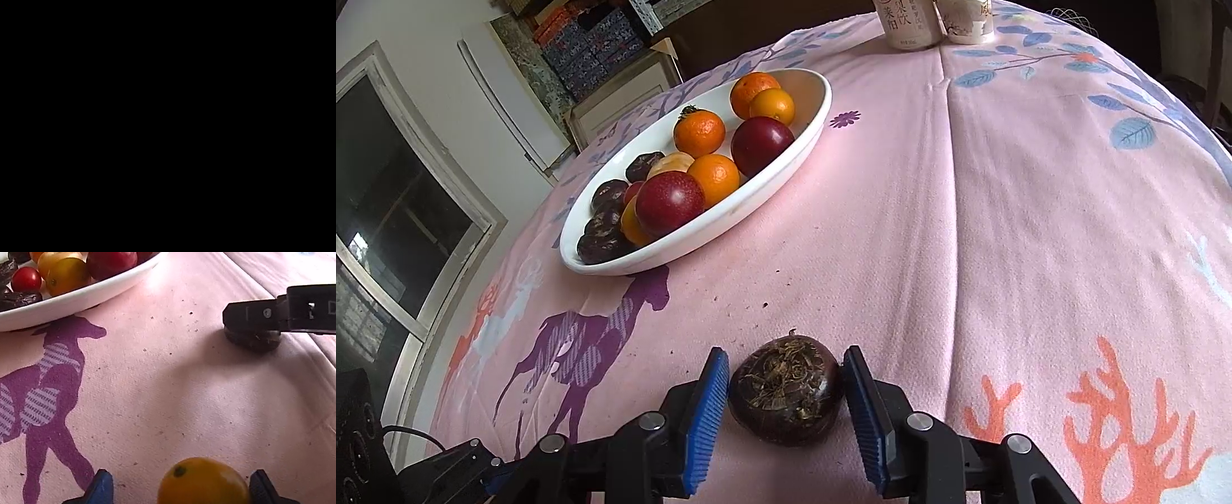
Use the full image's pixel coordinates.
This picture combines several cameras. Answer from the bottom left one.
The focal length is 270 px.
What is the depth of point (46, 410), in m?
0.145
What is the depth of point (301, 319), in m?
0.100
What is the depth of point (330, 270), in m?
0.273
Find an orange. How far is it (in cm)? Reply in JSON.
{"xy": [204, 500], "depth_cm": 9.4}
